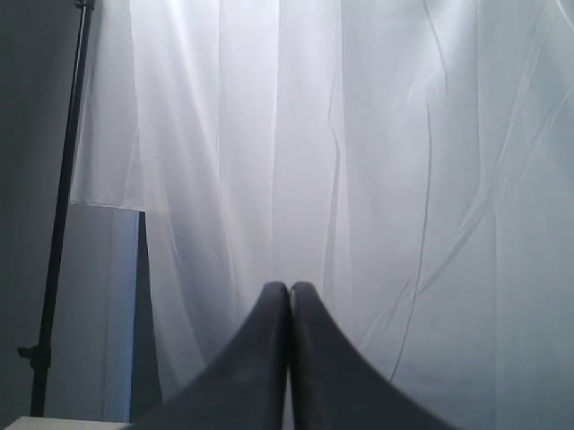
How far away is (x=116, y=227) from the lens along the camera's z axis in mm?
998

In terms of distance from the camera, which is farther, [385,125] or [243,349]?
[385,125]

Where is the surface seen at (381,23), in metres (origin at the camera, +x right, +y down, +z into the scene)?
(0.181, -0.324, 0.839)

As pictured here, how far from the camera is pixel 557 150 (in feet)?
2.65

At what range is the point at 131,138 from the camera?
35.02 inches

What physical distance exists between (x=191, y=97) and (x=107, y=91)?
17.0 cm

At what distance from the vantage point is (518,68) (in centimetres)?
82.5

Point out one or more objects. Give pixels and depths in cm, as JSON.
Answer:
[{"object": "dark stand pole", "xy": [63, 216], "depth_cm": 80.0}]

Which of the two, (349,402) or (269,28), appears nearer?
(349,402)

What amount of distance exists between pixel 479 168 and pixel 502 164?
4.1 cm

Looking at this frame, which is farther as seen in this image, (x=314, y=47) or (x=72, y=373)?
(x=72, y=373)

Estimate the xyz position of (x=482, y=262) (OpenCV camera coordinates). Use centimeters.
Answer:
(36.0, 12.3, 81.4)

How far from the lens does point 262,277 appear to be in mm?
847

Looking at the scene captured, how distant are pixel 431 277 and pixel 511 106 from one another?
349 mm

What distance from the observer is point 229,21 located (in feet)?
2.83

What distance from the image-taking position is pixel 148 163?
88.4 centimetres

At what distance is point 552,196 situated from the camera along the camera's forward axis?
806mm

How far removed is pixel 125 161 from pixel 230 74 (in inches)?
10.80
